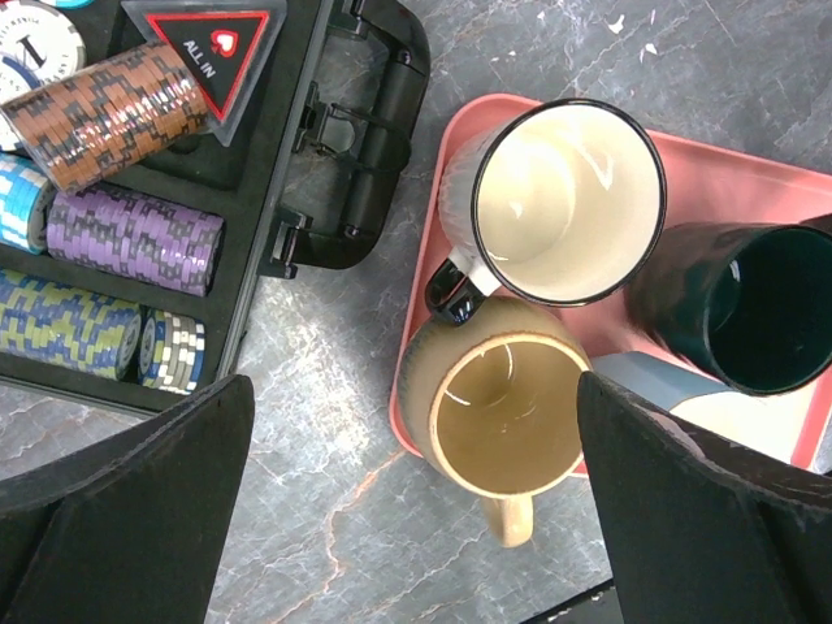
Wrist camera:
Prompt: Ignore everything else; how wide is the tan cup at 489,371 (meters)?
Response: ~0.089 m

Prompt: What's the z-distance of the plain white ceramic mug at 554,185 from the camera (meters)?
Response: ~0.326 m

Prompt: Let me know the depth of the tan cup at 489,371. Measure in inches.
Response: ~13.6 in

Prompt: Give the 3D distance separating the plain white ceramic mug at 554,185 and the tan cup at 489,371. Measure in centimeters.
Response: ~11.7 cm

